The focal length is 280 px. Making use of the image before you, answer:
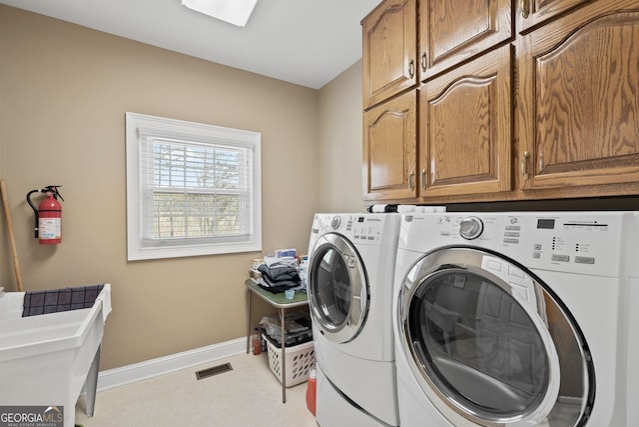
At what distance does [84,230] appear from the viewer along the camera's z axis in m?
1.93

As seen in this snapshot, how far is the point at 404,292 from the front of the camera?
3.40ft

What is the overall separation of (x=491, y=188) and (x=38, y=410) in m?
2.04

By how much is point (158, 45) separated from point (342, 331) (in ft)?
8.12

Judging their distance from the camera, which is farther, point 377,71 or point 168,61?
point 168,61

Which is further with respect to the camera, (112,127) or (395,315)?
(112,127)

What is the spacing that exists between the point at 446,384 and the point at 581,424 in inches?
14.3

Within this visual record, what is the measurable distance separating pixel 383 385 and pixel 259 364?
147 cm

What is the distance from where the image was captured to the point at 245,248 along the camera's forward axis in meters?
2.53

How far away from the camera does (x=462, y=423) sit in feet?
2.78

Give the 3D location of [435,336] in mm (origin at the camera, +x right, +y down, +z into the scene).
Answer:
(427, 451, 1011)

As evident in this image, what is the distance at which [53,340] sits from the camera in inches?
43.7

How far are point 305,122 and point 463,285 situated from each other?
2.36 meters

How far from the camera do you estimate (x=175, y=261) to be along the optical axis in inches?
88.5

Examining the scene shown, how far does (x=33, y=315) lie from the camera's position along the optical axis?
5.30ft

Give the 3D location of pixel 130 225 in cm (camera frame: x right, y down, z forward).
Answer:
(-142, 9, 207)

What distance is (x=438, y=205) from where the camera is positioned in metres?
1.48

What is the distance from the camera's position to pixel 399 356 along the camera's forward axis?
1073 mm

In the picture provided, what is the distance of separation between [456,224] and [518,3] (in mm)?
826

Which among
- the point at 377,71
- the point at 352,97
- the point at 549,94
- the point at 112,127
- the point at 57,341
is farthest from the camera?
the point at 352,97

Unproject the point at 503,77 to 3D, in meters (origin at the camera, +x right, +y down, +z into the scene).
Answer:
(0.69, -0.51, 1.02)

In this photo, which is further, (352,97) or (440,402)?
(352,97)

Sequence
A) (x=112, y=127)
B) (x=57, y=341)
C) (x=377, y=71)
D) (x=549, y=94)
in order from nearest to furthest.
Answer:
1. (x=549, y=94)
2. (x=57, y=341)
3. (x=377, y=71)
4. (x=112, y=127)
